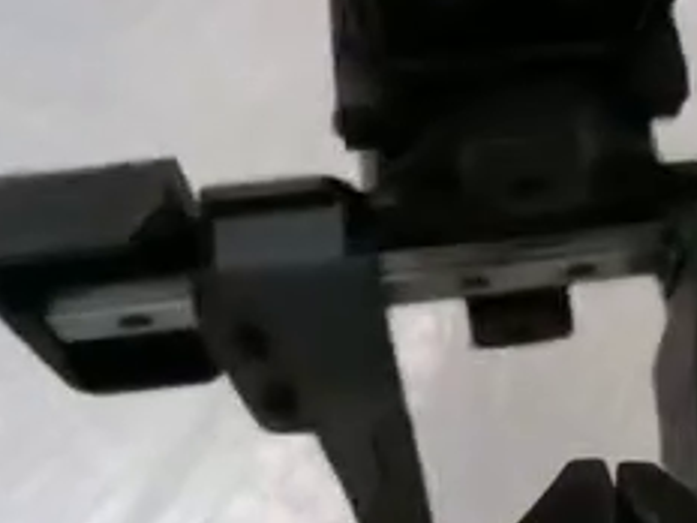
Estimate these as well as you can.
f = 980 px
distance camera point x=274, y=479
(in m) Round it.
0.38 m
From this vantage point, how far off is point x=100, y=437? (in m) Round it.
0.39 m
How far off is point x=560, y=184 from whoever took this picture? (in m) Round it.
0.17 m
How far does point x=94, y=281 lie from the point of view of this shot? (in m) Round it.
0.17 m
